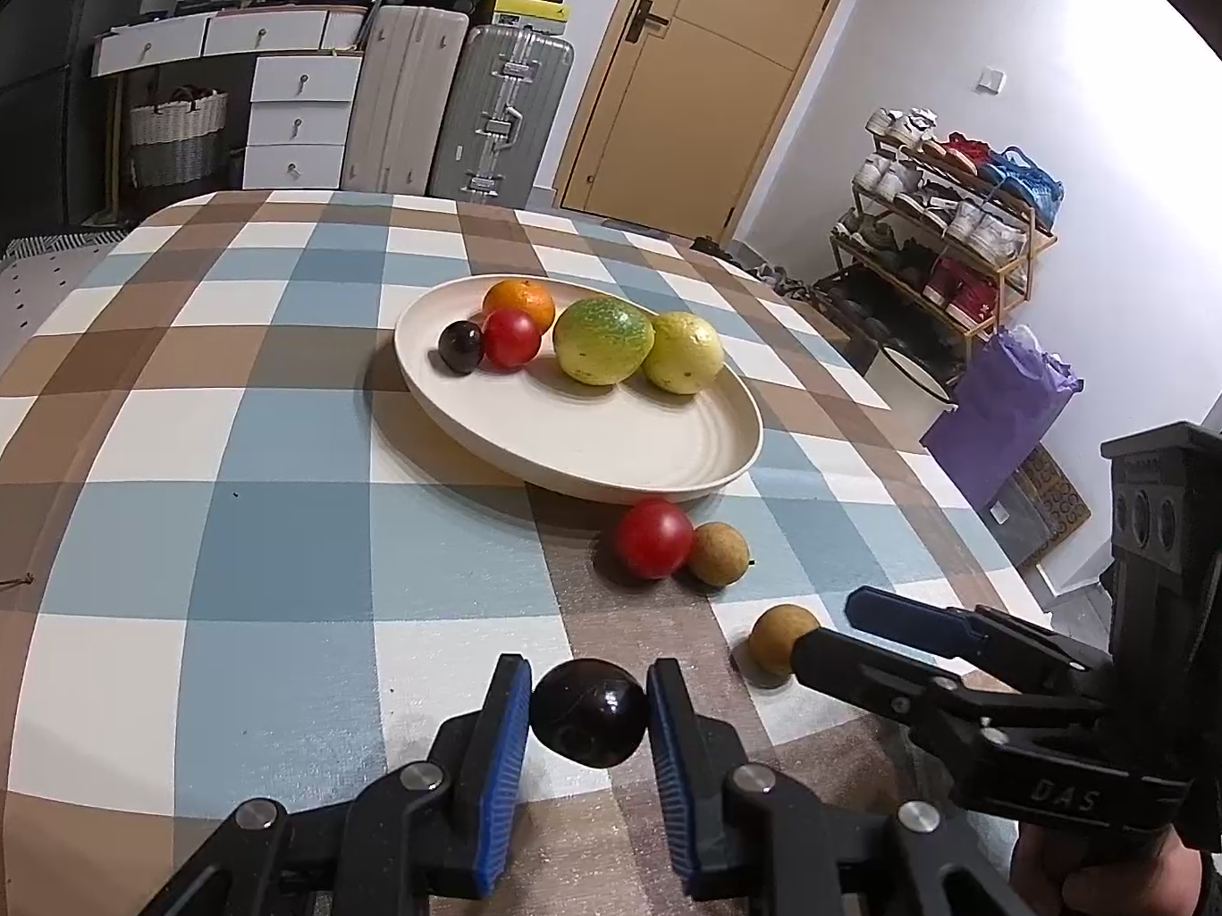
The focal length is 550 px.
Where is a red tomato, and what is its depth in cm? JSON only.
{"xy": [650, 541], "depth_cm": 20.1}
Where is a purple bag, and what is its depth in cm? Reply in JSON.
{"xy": [1013, 388], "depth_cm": 100.2}
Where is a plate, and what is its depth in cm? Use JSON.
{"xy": [611, 444], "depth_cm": 26.1}
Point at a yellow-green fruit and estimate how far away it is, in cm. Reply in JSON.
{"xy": [685, 359], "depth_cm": 28.4}
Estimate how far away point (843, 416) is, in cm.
40.0
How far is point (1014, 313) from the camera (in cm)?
116.3
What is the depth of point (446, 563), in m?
0.19
